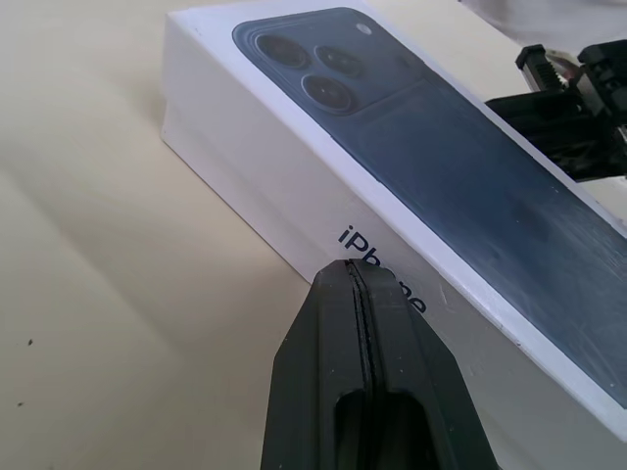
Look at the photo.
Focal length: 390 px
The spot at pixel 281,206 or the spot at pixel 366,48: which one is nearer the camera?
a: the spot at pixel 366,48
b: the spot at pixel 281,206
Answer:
b
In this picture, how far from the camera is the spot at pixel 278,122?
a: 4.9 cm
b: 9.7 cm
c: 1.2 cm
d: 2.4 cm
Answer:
b
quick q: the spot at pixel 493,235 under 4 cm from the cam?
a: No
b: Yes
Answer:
a
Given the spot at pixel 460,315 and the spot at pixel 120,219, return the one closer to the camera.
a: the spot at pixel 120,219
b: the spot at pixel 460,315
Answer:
b
